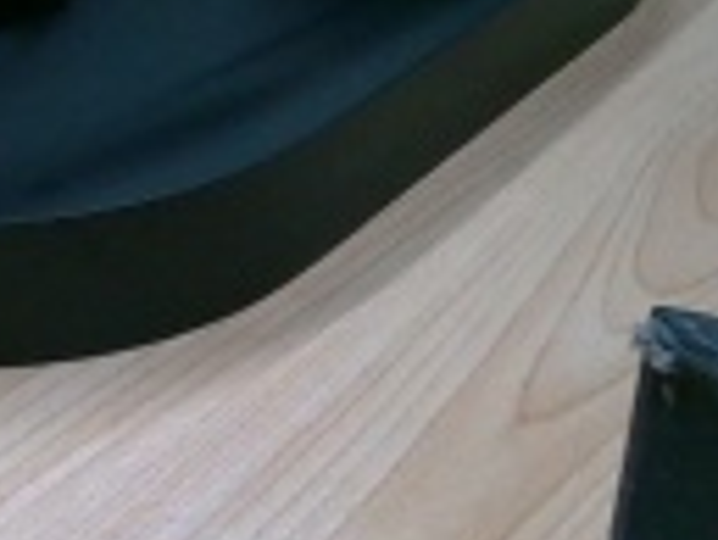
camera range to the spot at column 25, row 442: 20 centimeters
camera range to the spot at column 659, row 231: 26 centimeters
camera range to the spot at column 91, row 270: 21 centimeters
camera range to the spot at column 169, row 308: 22 centimeters
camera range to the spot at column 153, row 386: 21 centimeters
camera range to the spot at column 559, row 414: 21 centimeters
